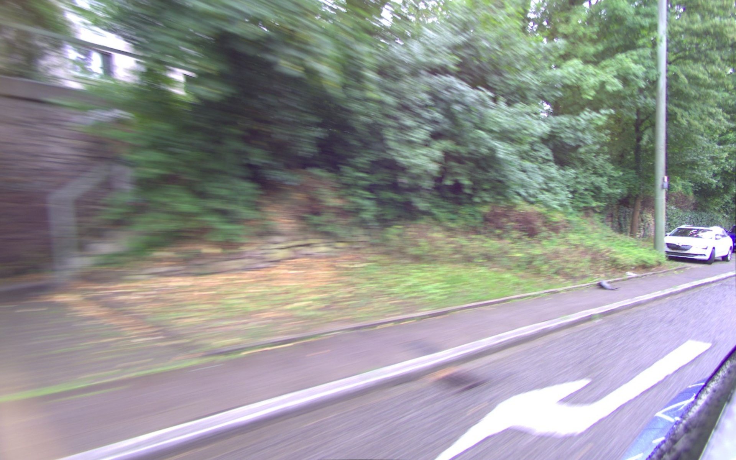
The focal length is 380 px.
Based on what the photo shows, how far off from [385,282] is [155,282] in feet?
12.2

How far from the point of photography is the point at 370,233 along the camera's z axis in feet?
28.7

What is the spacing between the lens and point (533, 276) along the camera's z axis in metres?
8.62

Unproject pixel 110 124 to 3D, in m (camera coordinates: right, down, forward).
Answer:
(-3.98, -1.53, 6.02)

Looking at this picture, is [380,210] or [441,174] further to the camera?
[441,174]

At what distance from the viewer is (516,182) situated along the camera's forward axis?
426 inches

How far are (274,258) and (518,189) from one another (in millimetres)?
7551

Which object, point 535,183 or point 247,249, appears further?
point 535,183

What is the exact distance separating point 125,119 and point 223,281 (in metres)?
3.50

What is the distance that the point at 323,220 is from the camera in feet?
25.0

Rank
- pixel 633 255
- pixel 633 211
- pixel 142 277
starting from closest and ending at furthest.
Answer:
pixel 142 277, pixel 633 255, pixel 633 211

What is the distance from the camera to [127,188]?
693 centimetres

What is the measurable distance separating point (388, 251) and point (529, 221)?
5.15 metres

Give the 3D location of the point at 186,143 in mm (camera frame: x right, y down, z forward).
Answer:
(-2876, -1288, 6202)

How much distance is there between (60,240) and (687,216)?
30465mm

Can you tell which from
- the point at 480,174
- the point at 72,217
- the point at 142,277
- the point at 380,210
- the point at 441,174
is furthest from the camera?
the point at 441,174

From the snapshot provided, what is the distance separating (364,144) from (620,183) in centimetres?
1266

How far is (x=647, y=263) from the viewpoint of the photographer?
11811 millimetres

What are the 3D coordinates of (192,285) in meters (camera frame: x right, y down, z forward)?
(-2.63, 0.88, 5.87)

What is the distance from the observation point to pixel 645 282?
957 cm

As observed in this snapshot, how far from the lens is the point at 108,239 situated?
21.1ft

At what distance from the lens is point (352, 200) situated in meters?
7.94

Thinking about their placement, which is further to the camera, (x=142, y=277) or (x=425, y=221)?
(x=425, y=221)
